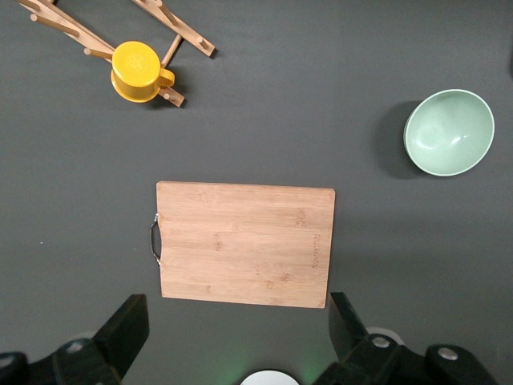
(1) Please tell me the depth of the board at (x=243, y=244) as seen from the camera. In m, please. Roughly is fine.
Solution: The camera is 0.59 m from the board at (x=243, y=244).
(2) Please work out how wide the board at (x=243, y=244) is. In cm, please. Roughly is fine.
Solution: Probably around 33 cm.
